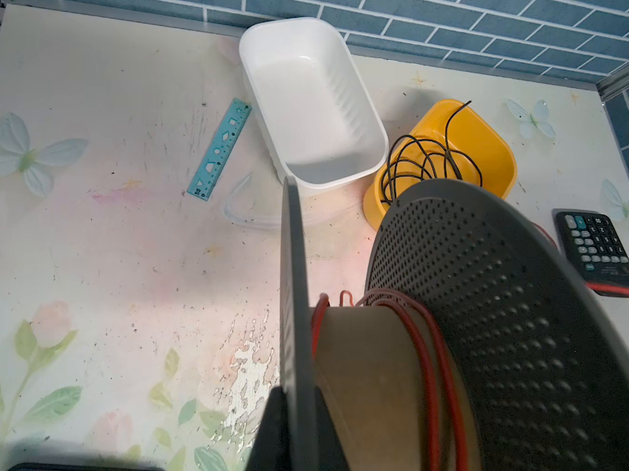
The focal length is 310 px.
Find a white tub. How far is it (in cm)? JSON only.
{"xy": [321, 127], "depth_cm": 49.7}
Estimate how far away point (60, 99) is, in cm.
42.0
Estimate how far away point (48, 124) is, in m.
0.41
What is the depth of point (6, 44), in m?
0.42
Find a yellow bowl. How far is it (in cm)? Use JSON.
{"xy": [473, 137], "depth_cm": 51.3}
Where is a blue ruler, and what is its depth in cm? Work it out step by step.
Pixel: (226, 137)
Opposite edges: (196, 196), (243, 101)
Size in pixels = √((243 − 196)² + (196 − 101)²) = 106 px
Real size ≈ 15.7 cm
Depth = focal length × real size ÷ size in pixels = 310 × 15.7 ÷ 106 = 45.9 cm
